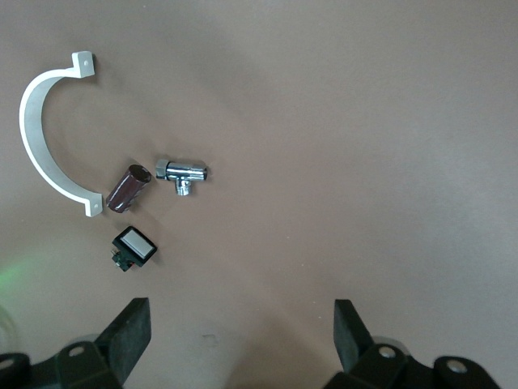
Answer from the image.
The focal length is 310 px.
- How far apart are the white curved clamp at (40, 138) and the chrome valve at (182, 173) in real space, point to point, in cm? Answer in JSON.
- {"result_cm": 20.2}
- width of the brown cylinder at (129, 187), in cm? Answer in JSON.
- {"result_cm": 2.5}
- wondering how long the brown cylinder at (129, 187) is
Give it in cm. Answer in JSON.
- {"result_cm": 6.9}
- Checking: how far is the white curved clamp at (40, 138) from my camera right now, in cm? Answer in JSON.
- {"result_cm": 39.8}
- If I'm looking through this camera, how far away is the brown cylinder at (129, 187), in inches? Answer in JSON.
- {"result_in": 14.8}
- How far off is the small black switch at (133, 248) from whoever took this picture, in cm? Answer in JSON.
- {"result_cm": 40.7}
